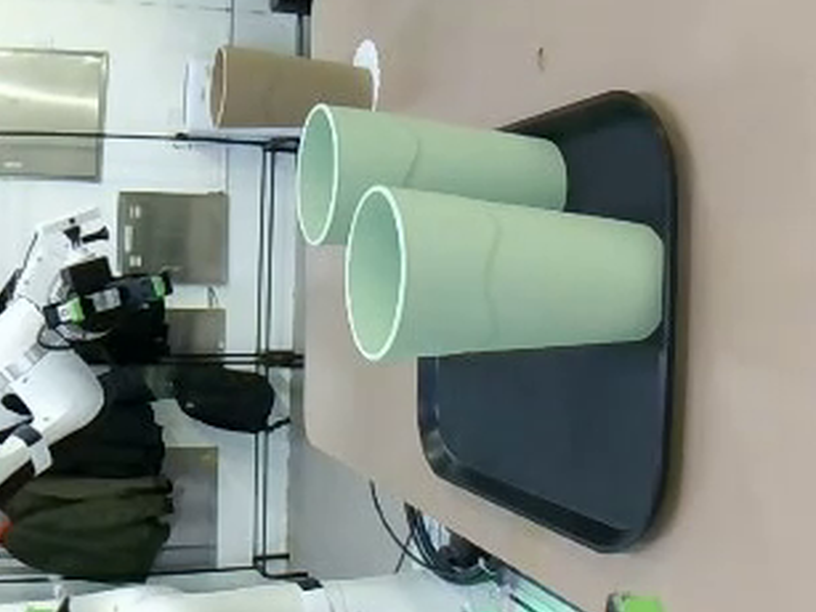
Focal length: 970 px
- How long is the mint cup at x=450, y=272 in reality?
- 6.7 inches
